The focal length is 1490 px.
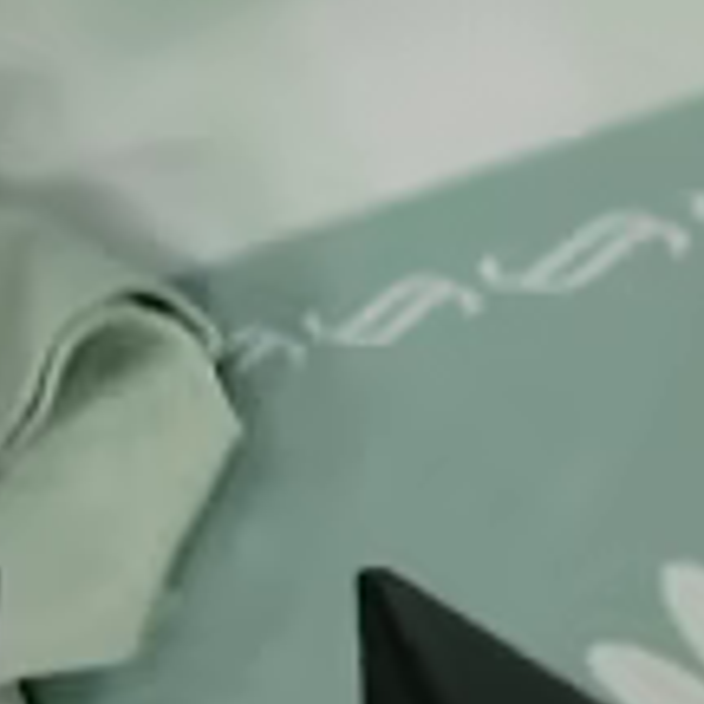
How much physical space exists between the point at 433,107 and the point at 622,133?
0.106 feet

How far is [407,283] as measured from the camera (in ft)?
0.909

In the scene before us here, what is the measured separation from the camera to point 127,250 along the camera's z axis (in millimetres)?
296

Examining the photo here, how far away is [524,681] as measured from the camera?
6.32 inches

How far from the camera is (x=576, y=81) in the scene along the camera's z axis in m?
0.251

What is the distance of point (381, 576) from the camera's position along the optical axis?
196 mm

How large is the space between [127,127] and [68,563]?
4.17 inches

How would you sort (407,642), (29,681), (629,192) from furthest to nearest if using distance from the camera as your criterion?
(29,681) > (629,192) > (407,642)

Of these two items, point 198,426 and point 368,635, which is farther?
point 198,426

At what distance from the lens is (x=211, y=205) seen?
0.284 m

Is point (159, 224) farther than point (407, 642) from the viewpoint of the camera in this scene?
Yes

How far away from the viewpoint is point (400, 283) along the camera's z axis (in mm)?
278

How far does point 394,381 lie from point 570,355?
0.034m

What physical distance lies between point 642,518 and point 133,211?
0.111 m

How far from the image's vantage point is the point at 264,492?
11.98 inches

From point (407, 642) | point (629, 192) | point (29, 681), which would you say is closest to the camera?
point (407, 642)

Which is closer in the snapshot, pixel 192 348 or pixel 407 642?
pixel 407 642

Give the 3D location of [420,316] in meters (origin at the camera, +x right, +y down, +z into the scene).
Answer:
(0.012, -0.007, 0.277)

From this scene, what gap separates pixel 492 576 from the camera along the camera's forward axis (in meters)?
0.291

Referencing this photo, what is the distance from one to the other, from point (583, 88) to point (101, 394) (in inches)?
4.78

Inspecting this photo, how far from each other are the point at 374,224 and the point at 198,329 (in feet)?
0.156

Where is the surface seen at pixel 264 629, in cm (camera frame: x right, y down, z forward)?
(-1.9, 5.9, 31.7)

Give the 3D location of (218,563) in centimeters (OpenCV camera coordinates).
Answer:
(-2.8, 4.5, 31.5)
